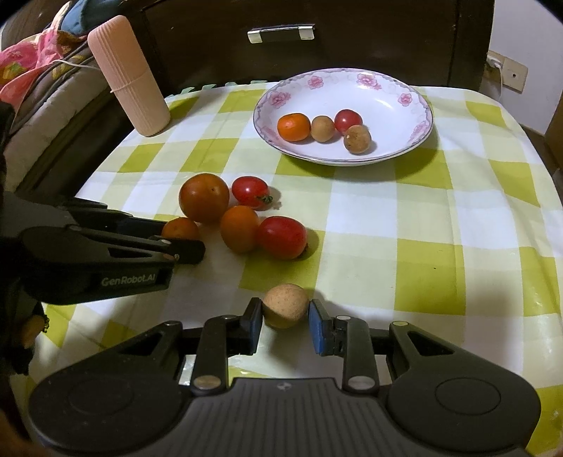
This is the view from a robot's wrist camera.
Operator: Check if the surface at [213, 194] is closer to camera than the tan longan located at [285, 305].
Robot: nope
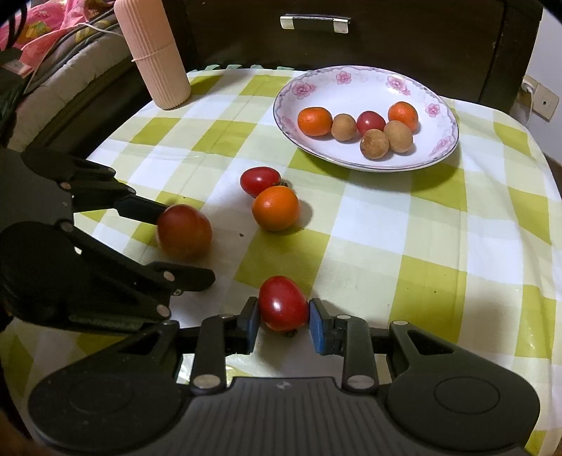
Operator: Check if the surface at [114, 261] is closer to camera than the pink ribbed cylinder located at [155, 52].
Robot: yep
